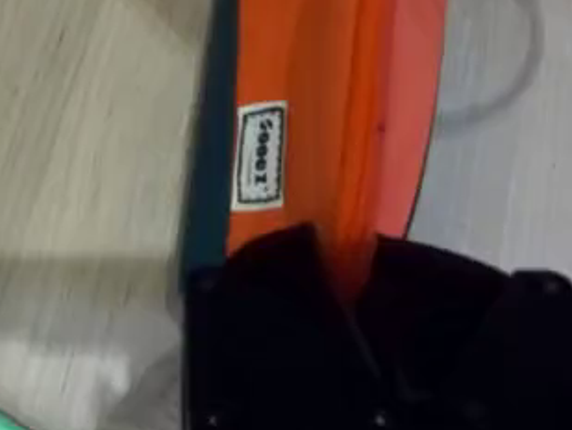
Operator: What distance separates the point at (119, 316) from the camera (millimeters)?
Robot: 247
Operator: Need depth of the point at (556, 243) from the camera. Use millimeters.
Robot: 296
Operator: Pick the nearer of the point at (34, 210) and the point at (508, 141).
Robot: point at (34, 210)
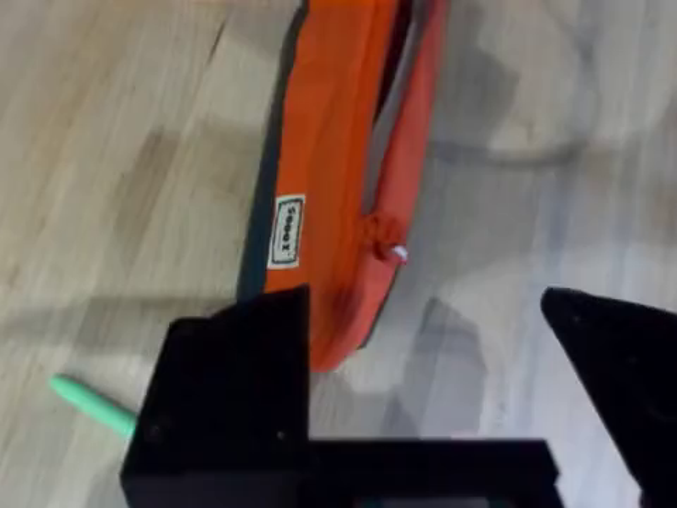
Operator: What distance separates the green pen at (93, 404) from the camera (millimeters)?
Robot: 254
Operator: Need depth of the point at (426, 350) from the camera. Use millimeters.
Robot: 309
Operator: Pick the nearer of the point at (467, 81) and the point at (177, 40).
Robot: point at (177, 40)
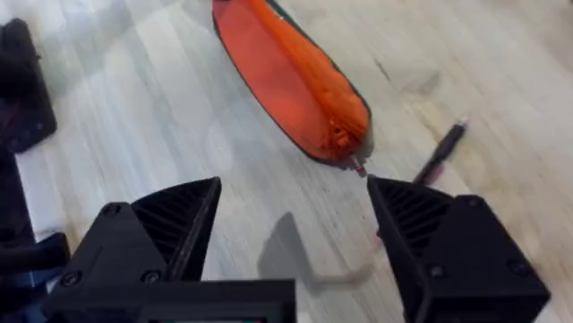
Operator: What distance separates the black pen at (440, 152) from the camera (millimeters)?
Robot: 300
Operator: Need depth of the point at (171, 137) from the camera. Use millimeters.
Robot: 382
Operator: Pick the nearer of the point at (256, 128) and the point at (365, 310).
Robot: point at (365, 310)
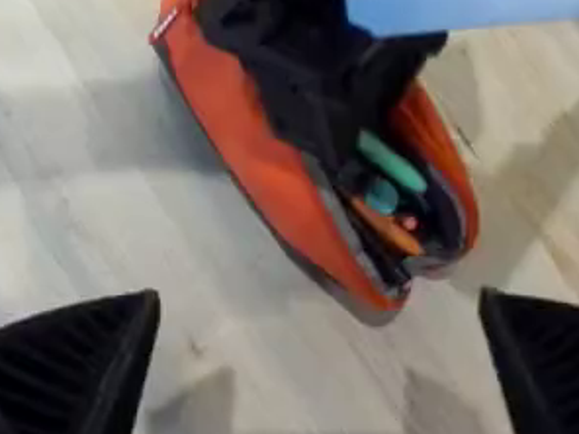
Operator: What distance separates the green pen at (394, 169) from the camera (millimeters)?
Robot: 372
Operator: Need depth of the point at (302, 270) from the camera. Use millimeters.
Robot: 426
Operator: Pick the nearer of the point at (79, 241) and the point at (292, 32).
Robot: point at (292, 32)
